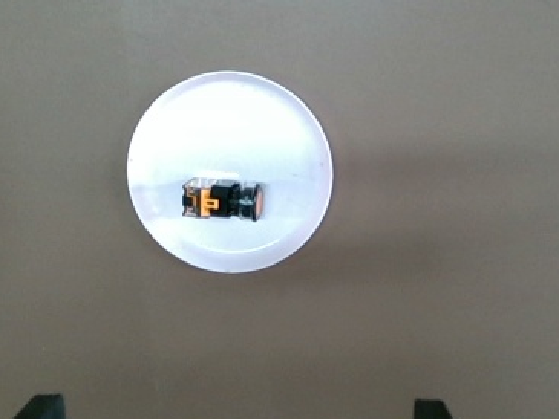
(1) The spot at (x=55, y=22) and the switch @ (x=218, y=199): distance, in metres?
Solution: 0.213
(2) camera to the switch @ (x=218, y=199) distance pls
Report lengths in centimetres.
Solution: 51.8
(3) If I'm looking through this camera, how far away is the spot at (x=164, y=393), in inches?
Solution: 24.1
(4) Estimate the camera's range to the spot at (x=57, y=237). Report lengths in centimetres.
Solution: 57.2
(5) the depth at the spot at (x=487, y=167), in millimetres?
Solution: 543
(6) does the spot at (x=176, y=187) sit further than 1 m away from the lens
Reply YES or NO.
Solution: NO
